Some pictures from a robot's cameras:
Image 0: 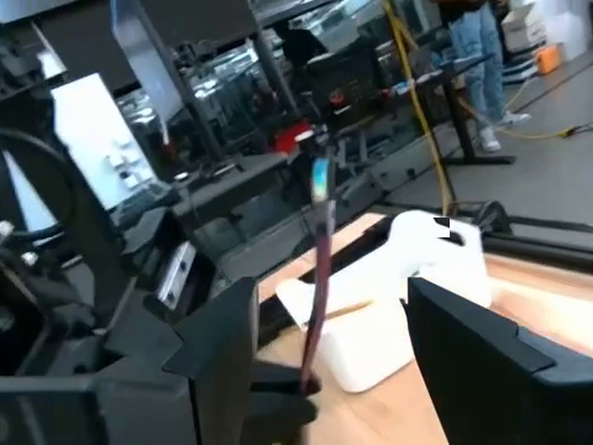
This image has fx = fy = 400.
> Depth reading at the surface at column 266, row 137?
2.62 m
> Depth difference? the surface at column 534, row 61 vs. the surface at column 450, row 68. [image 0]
1.72 m
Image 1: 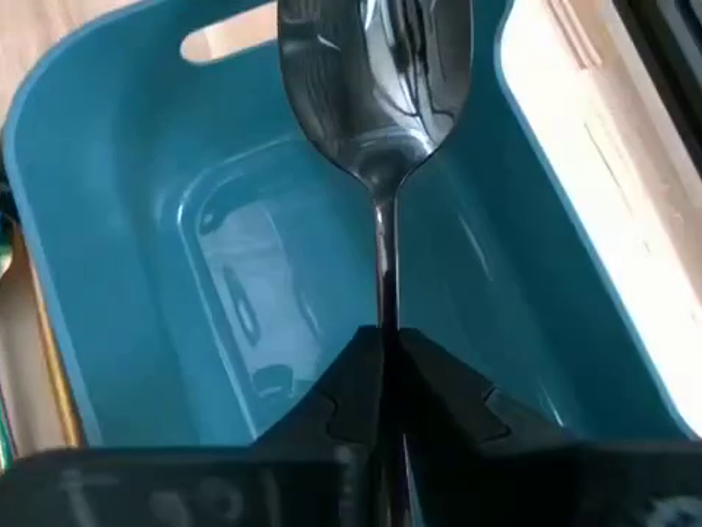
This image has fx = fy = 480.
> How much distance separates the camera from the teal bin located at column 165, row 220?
0.18 m
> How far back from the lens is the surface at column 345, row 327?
0.18 m
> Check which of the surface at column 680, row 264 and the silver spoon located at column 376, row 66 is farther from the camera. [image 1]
the surface at column 680, row 264
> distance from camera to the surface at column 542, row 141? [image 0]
2.96 m
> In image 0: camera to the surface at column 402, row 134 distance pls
3.67 m
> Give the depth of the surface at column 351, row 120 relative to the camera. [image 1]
0.09 m
